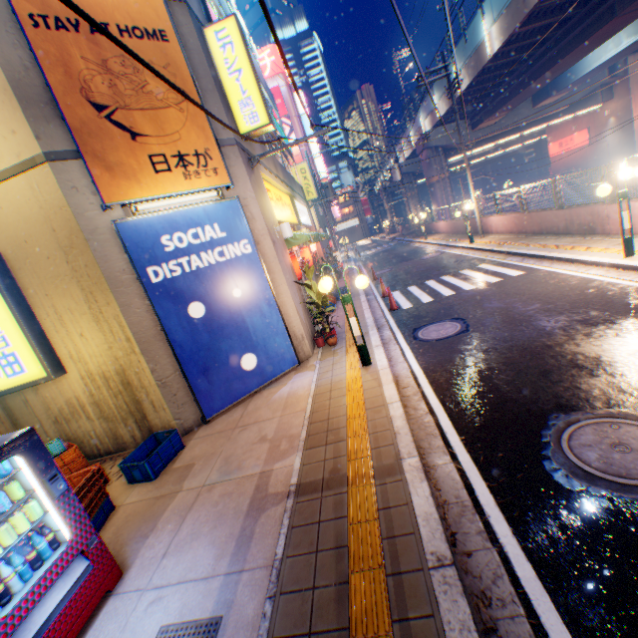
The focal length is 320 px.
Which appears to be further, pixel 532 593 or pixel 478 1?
pixel 478 1

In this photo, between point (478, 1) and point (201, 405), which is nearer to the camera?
point (201, 405)

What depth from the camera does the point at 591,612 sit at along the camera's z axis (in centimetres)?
231

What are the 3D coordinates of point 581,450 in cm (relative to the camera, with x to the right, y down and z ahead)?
(296, 148, 360)

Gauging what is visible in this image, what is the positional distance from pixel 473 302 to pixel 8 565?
10228mm

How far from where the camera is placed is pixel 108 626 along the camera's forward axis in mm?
3217

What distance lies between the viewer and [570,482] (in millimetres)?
3279

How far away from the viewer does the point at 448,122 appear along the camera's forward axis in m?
29.3

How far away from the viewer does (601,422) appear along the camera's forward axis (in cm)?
387

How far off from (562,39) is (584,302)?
1907 centimetres

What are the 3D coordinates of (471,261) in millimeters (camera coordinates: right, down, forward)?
(7070, -2666, 14836)

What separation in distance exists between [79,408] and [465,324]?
29.7ft

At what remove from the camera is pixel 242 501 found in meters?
4.29

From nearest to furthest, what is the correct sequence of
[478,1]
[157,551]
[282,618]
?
[282,618]
[157,551]
[478,1]

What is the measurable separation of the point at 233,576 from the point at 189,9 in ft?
34.8

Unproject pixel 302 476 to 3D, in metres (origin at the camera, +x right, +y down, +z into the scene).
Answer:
(-0.23, 2.16, 4.39)

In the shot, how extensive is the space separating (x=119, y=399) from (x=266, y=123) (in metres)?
7.42

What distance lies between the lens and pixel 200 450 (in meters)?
5.99

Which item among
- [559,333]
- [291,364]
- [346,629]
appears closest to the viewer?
[346,629]

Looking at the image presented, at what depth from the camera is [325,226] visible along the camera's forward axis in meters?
34.7

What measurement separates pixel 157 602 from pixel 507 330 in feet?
24.2

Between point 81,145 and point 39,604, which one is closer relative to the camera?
point 39,604

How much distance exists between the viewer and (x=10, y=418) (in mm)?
6965
